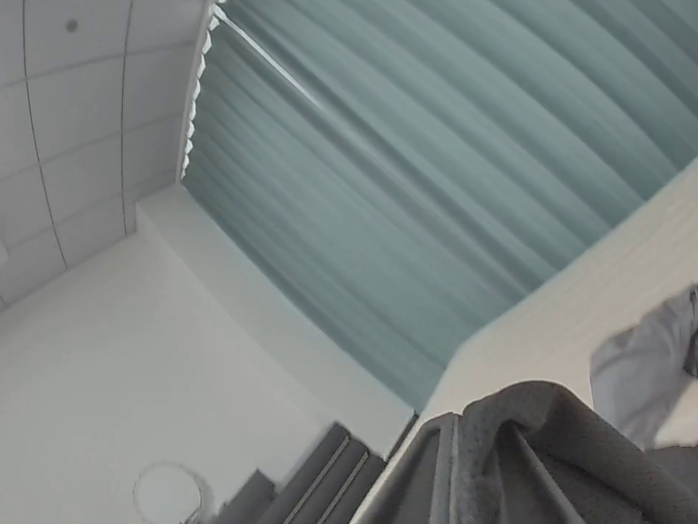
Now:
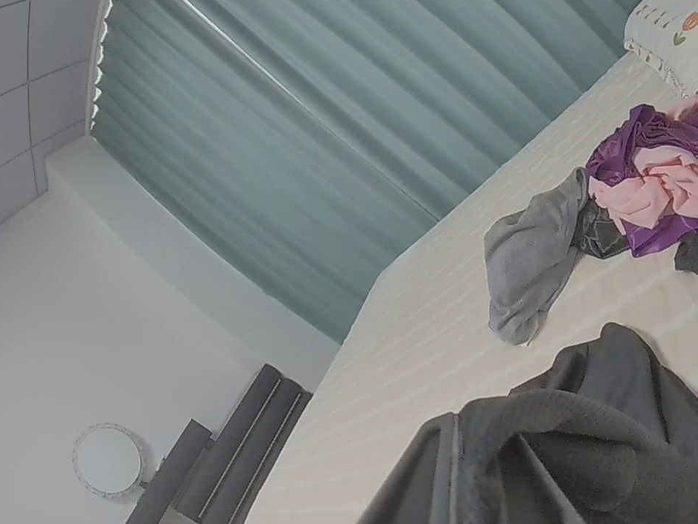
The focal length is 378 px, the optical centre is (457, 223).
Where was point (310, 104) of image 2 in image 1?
[396, 174]
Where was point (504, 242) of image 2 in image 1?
[612, 365]
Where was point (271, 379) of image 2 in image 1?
[339, 437]
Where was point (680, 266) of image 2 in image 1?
out of view
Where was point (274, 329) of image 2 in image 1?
[347, 388]
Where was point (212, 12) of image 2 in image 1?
[301, 81]
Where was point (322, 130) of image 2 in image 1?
[407, 199]
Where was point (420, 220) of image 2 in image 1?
[503, 290]
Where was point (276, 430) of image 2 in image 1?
[340, 487]
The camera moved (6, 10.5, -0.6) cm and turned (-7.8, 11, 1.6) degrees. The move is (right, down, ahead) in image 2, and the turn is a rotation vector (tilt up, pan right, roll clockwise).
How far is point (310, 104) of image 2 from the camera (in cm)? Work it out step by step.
In image 1: (396, 174)
Lens distortion: too large to triangulate
Estimated depth ≈ 184.8 cm
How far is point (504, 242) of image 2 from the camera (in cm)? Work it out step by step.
In image 1: (612, 365)
Lens distortion: too large to triangulate
Estimated depth ≈ 62.1 cm
